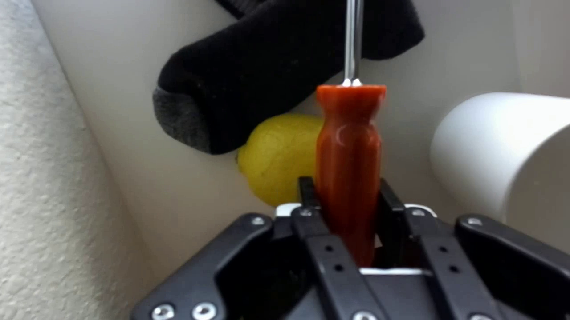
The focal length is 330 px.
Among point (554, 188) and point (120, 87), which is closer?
point (554, 188)

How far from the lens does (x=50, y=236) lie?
0.19 metres

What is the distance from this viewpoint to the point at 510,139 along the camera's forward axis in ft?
0.57

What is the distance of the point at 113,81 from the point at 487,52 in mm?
271

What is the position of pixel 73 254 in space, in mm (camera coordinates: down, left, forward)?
(58, 135, 207)

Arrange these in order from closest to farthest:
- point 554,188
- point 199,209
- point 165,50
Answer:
point 554,188 → point 165,50 → point 199,209

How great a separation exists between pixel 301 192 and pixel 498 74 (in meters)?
0.19

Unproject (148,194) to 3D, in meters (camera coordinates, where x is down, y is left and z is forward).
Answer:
(0.026, 0.110, 0.262)

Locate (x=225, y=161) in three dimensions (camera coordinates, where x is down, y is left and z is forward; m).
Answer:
(0.000, 0.048, 0.255)

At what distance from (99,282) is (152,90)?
0.453 feet

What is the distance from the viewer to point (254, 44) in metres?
0.20

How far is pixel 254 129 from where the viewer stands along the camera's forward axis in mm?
222

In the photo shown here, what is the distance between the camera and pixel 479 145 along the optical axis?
0.20 metres

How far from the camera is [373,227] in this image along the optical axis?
149 millimetres

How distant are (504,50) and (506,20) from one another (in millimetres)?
20

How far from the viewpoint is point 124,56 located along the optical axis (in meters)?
0.23

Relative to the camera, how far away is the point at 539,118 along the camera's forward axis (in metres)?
0.17

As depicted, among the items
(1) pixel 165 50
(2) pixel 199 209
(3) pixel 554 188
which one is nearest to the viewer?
(3) pixel 554 188

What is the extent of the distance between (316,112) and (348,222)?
0.12 meters

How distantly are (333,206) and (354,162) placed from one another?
0.02 meters

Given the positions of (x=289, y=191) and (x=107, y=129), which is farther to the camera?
(x=107, y=129)

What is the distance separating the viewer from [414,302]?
85mm

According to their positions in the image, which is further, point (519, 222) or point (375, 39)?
point (375, 39)
